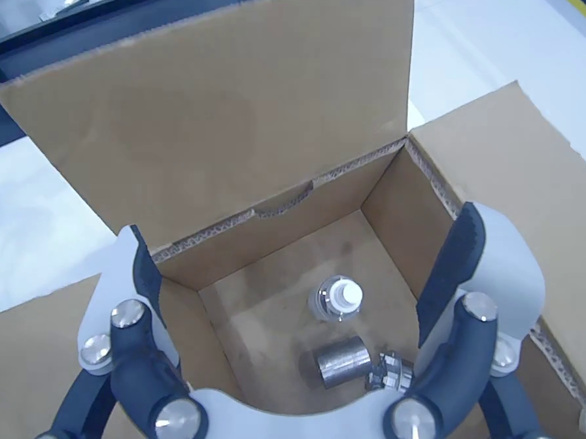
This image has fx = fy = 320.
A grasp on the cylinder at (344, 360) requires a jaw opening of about 37 mm.
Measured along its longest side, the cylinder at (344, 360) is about 52 mm.
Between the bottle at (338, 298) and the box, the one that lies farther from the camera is the bottle.
